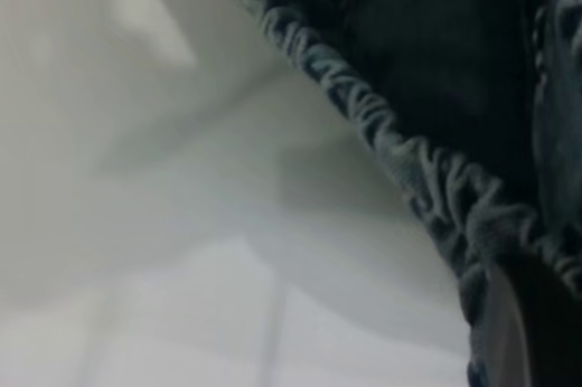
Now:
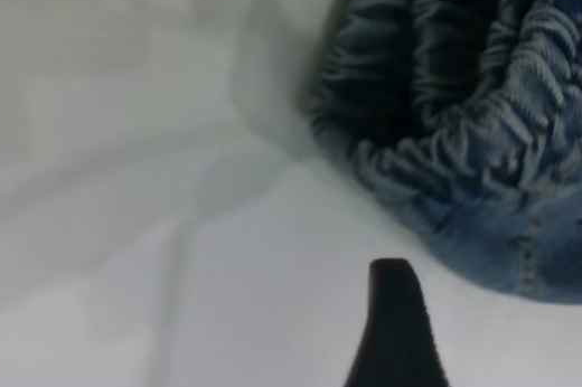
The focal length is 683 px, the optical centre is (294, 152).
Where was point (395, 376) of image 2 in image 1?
on the gripper
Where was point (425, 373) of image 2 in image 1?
on the gripper
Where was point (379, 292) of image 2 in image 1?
on the gripper
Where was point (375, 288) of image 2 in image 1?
on the gripper
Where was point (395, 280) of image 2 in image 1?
on the gripper
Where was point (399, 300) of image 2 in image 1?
on the gripper
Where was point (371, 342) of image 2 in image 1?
on the gripper
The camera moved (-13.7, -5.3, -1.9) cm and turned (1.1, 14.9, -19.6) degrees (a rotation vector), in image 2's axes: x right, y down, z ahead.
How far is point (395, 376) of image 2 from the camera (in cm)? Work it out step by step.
Same point in image 1: it moves with the camera, so can't triangulate
Estimated depth: about 8.9 cm
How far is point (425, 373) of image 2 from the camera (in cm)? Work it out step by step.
Same point in image 1: it moves with the camera, so can't triangulate
Estimated depth: about 9.0 cm
